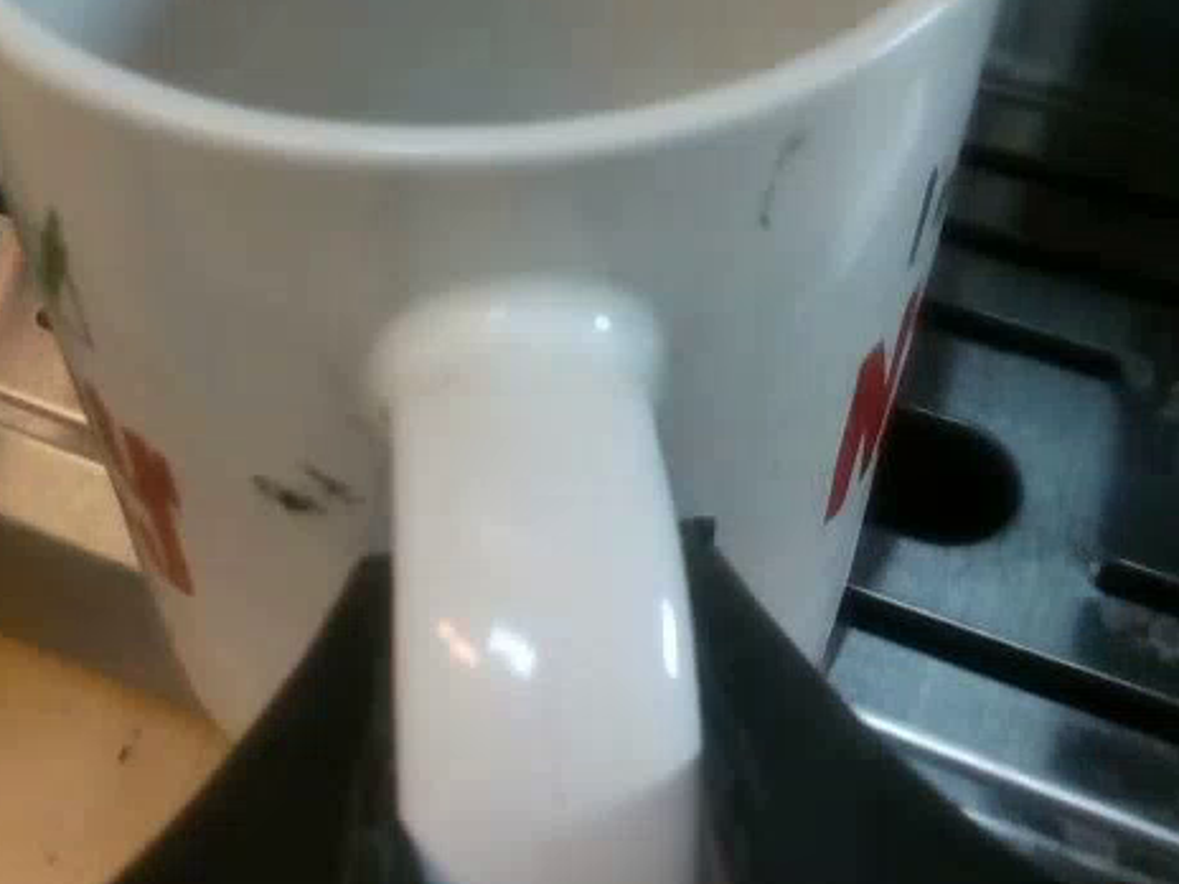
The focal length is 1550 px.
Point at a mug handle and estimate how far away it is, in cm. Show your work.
Position in the image: (545, 636)
Edges: (394, 613), (686, 595)
Size in the image = √((686 − 394)² + (613 − 595)²) = 293 px
True size ≈ 1.7 cm
Depth = focal length × true size / size in the image = 1550 × 1.7 / 293 = 9.0 cm
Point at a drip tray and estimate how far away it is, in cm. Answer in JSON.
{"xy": [1076, 616], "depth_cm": 18.4}
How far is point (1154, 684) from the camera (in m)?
0.178
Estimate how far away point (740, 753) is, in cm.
8.1
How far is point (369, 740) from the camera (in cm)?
8.4
